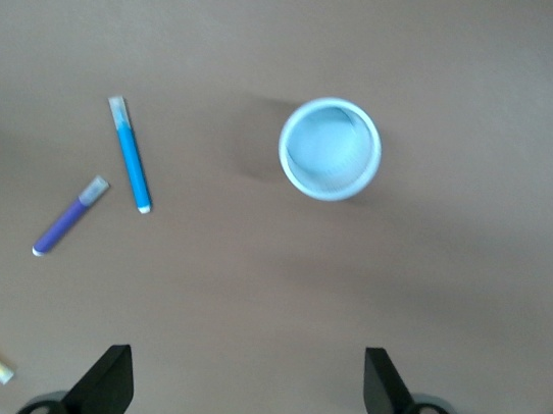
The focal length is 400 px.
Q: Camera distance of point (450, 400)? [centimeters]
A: 54.7 cm, roughly.
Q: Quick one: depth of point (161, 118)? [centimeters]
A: 44.9 cm, roughly.
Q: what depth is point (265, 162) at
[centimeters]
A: 46.0 cm from the camera.
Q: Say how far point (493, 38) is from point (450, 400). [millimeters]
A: That's roughly 472 mm.
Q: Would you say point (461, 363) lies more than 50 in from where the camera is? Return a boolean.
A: false
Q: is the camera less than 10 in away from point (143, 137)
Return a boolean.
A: false
